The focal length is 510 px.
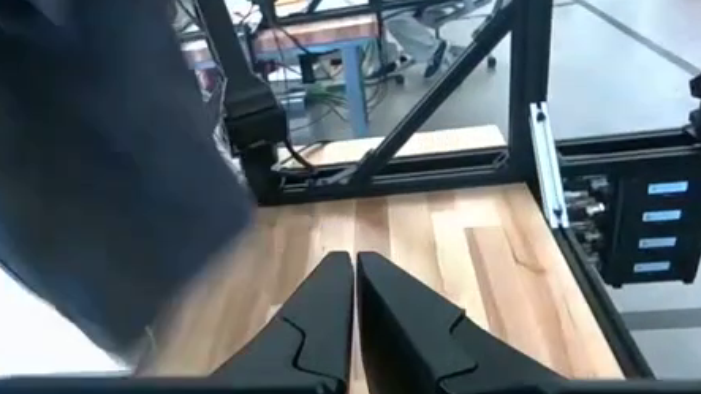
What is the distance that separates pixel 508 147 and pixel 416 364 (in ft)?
2.199

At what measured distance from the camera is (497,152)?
2.459 ft

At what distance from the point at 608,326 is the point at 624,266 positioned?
324 mm

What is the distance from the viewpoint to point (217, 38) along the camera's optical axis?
2.095 ft

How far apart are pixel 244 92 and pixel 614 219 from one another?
0.534m

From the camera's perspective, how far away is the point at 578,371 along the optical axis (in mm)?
450

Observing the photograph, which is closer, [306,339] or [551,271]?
[306,339]

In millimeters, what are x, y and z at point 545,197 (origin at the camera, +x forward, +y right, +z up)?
(638, 234, 0)

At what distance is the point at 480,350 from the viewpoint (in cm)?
6.6

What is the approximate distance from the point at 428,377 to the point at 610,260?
793mm

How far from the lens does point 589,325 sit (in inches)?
19.34

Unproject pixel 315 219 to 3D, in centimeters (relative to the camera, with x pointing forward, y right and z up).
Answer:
(70.4, -4.9, -3.0)

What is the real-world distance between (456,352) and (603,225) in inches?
29.86

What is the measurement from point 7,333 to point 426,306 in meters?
0.537

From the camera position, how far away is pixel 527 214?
650 millimetres

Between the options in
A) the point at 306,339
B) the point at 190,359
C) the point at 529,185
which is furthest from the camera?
the point at 529,185

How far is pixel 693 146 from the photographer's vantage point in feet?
2.304

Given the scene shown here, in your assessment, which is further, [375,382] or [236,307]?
[236,307]

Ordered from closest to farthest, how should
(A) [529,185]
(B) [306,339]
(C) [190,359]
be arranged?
(B) [306,339], (C) [190,359], (A) [529,185]

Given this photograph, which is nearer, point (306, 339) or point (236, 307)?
point (306, 339)

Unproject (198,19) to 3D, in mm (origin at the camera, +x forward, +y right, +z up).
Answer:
(637, -195, 226)

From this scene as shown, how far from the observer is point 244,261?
0.641 m

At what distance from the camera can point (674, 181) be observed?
27.64 inches
